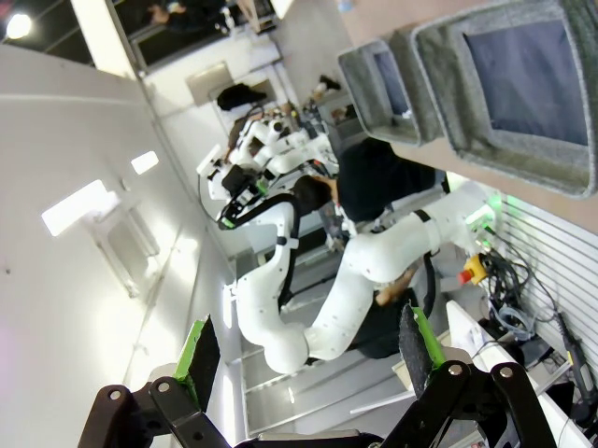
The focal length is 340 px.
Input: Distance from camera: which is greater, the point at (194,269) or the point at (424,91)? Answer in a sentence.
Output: When the point at (194,269) and the point at (424,91) are compared by camera distance, the farther is the point at (194,269).
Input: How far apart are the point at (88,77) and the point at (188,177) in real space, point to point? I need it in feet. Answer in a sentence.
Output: As the crow flies, the point at (88,77) to the point at (188,177) is 9.6 feet.
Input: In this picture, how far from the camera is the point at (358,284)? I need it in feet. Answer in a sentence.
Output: The point at (358,284) lies at roughly 2.8 feet from the camera.
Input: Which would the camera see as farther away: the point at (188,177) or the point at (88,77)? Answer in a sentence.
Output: Comparing the point at (88,77) and the point at (188,177), the more distant object is the point at (188,177).
